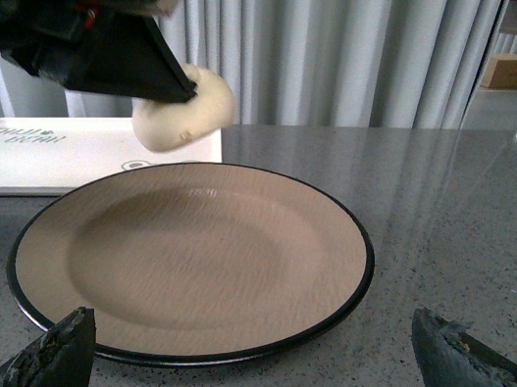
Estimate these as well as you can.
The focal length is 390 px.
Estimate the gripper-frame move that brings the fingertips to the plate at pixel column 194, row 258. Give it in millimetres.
Left: 22 mm / down: 89 mm / forward: 161 mm
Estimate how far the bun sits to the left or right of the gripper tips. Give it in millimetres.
Left: 24 mm
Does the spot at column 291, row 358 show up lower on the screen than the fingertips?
Yes
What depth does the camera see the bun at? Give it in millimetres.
245 mm
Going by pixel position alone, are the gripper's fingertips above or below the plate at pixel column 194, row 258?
Below
